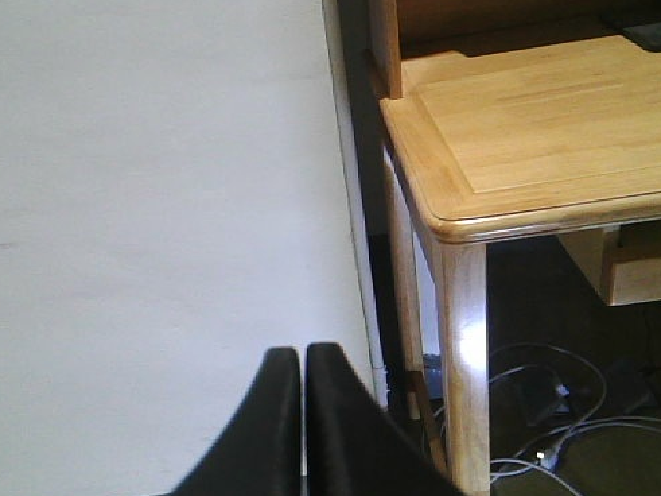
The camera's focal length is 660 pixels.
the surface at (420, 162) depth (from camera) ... 638 mm
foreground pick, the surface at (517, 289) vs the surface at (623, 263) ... The surface at (623, 263)
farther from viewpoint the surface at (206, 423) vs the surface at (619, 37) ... The surface at (206, 423)
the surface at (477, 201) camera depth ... 564 mm
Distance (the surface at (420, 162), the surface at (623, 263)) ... 195 mm
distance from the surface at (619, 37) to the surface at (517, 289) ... 879 mm
